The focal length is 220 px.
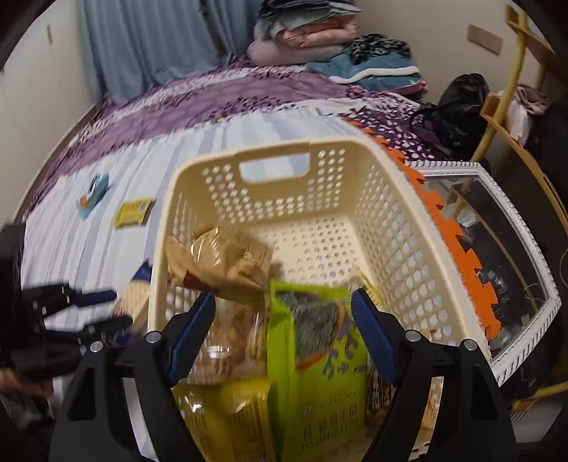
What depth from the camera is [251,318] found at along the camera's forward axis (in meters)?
0.148

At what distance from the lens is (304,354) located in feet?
0.373

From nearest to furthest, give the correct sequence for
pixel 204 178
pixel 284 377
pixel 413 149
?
1. pixel 284 377
2. pixel 204 178
3. pixel 413 149

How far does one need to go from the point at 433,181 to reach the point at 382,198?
0.253 metres

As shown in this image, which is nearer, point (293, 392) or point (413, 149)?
point (293, 392)

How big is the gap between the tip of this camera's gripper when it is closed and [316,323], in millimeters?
27

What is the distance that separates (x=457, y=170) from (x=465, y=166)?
4.5cm

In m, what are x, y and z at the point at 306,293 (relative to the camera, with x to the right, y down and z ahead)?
(0.016, 0.041, 0.149)

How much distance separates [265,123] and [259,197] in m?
0.328

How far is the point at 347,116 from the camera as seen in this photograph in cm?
61.9

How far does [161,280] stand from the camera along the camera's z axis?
0.125 metres

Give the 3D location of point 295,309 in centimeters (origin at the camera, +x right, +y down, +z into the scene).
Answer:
(0.7, 4.5, 12.7)

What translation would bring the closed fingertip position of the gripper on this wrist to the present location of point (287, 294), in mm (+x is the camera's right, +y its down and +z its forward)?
(2, 3, 12)

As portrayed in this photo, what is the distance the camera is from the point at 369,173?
0.196 m

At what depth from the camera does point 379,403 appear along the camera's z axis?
0.117 meters

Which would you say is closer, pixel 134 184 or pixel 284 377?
pixel 284 377

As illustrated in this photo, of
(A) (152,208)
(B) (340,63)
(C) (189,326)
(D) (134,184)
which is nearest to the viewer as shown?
(C) (189,326)

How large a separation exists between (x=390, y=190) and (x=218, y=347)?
184 mm

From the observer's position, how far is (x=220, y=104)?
2.347 feet

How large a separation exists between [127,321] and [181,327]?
14.1cm

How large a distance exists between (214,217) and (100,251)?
0.226m

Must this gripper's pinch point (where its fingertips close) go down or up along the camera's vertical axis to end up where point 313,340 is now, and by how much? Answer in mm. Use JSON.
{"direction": "down", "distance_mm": 29}

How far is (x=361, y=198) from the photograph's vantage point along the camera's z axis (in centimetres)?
21.9

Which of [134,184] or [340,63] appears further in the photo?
[340,63]

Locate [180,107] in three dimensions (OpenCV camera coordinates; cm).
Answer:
(-44.5, -54.8, 75.2)

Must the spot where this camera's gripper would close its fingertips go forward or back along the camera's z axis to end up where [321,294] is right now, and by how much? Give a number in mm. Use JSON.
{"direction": "forward", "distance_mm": 25}

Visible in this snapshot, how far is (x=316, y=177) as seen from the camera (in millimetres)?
219
